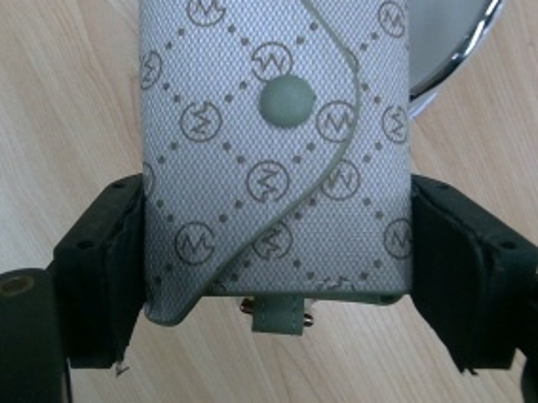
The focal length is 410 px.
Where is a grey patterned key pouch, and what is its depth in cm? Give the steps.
Location: (276, 46)
Edges: (145, 140), (408, 137)
Span in the image = sqrt((408 - 145)^2 + (140 - 137)^2) = 263 px
Real span: about 4.9 cm
Depth = focal length * real span / span in the image = 410 * 4.9 / 263 = 7.6 cm
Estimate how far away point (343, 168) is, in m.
0.07
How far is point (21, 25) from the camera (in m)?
0.21
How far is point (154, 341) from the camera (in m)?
0.23
